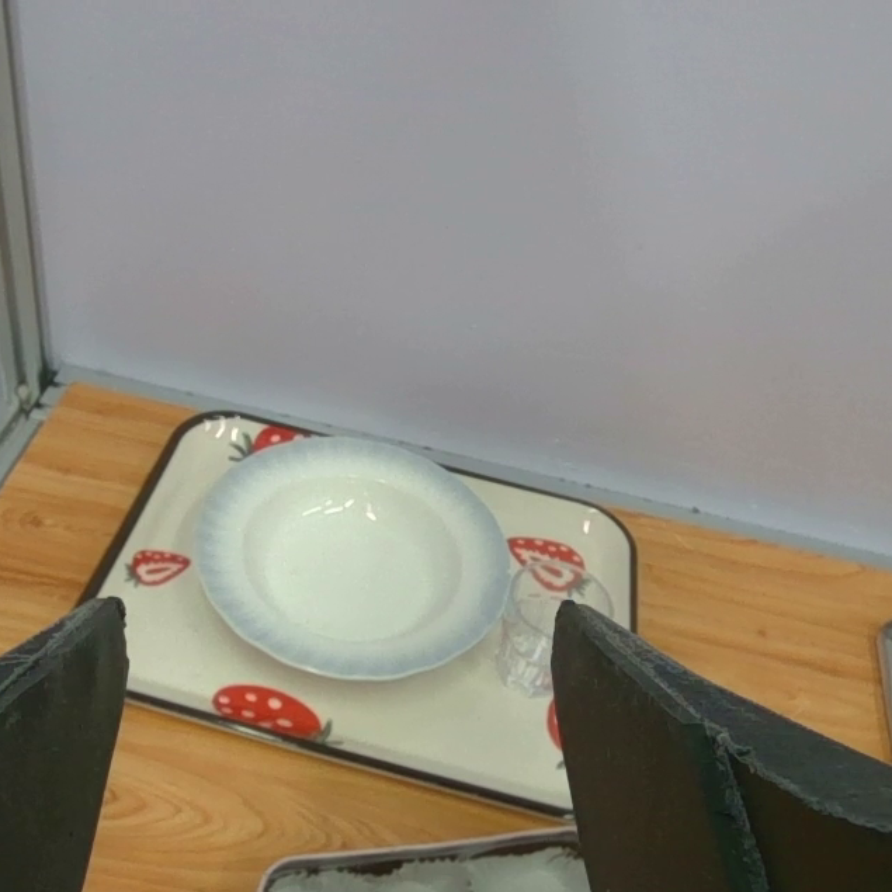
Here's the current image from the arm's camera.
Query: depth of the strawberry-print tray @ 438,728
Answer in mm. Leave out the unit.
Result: 558
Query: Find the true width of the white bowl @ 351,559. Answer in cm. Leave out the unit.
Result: 20.5
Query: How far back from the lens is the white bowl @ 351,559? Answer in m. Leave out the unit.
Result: 0.625
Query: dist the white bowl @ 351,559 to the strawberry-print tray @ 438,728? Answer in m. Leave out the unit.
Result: 0.131
